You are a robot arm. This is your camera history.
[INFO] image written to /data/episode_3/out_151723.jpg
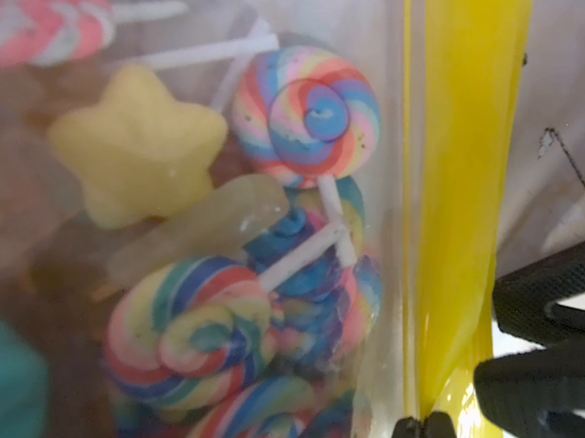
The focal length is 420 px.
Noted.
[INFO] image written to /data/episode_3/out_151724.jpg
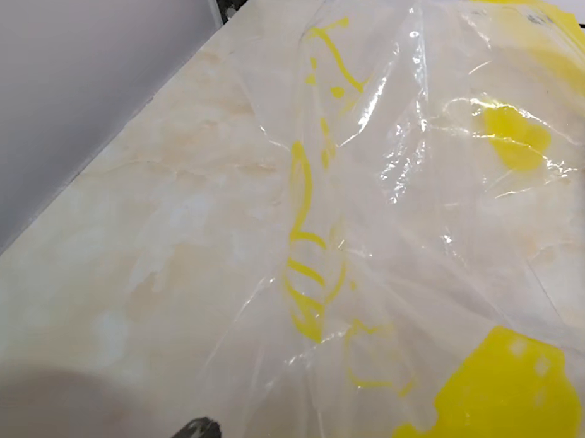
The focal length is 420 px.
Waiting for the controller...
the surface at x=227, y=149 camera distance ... 27.7 cm.
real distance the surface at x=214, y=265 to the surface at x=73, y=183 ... 10.5 cm.
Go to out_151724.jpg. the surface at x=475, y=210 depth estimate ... 20.7 cm.
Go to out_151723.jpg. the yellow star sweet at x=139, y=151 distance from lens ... 7.7 cm.
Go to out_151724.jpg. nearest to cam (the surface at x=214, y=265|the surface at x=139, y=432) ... The surface at x=139, y=432.
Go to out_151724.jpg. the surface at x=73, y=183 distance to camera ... 27.8 cm.
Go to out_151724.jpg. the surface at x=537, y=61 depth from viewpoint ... 22.7 cm.
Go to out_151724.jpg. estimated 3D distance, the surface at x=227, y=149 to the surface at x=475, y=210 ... 15.3 cm.
